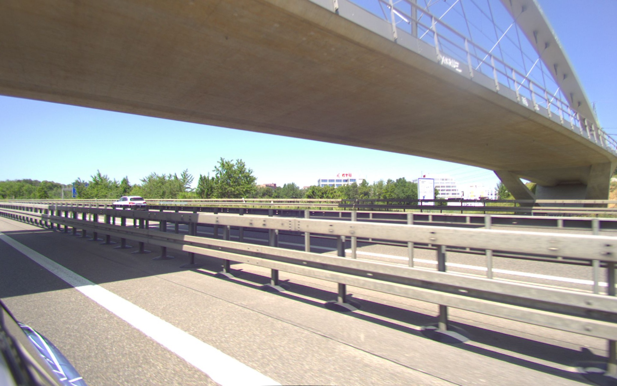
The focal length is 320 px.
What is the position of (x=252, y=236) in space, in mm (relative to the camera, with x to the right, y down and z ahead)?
(-1976, 1685, 12360)

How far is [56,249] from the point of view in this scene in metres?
9.32

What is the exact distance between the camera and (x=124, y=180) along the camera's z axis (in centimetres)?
6765

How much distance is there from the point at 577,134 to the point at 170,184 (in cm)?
5103

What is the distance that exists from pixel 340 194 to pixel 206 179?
22.7 metres

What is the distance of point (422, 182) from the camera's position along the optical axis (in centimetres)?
4348

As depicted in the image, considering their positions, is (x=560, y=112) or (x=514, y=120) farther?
(x=560, y=112)

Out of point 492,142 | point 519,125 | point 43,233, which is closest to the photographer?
point 43,233

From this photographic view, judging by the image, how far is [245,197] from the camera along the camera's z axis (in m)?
42.1

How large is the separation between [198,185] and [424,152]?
31663 millimetres

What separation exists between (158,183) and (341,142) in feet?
144

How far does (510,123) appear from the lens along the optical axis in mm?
17199

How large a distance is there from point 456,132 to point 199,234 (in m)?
16.2

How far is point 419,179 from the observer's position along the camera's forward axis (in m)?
43.2

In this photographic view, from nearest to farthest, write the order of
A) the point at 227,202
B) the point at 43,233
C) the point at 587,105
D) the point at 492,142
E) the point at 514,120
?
1. the point at 43,233
2. the point at 514,120
3. the point at 492,142
4. the point at 587,105
5. the point at 227,202

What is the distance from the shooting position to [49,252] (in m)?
8.94

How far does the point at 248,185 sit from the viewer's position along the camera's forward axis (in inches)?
1710

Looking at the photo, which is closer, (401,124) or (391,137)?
(401,124)

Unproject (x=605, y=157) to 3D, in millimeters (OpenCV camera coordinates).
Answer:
(27206, -3038, 28870)

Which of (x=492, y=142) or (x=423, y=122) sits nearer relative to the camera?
(x=423, y=122)

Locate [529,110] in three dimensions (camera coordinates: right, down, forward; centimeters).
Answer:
(1099, -384, 1560)

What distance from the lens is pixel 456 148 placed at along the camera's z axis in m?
25.5

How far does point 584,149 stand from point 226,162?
36.5 m
